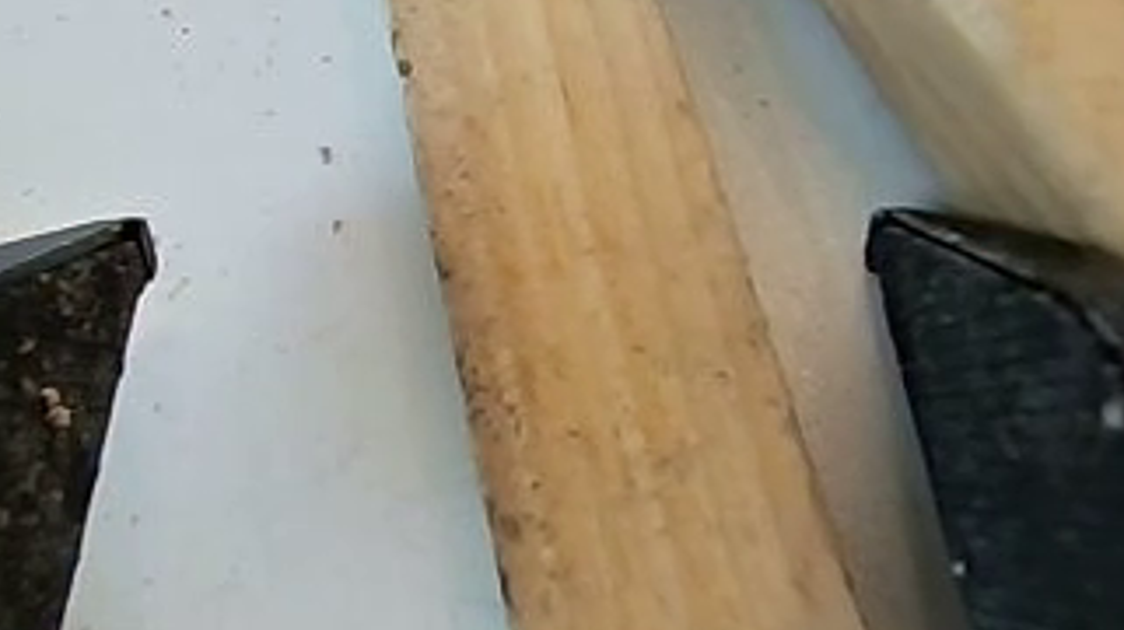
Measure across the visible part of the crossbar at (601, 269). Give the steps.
True size ≈ 2.5 cm
Edge pixels: (447, 305), (737, 238)
Size in the image = √((737 − 447)² + (305 − 238)²) = 298 px
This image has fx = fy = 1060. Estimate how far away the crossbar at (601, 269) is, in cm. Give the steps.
Distance from the camera = focal length × true size ÷ size in the image = 1060 × 2.5 ÷ 298 = 8.9 cm
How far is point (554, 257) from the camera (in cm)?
9.0
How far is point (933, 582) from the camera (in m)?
0.091
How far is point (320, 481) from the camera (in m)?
0.092
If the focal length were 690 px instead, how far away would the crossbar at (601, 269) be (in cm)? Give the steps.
Distance from the camera = focal length × true size ÷ size in the image = 690 × 2.5 ÷ 298 = 5.8 cm
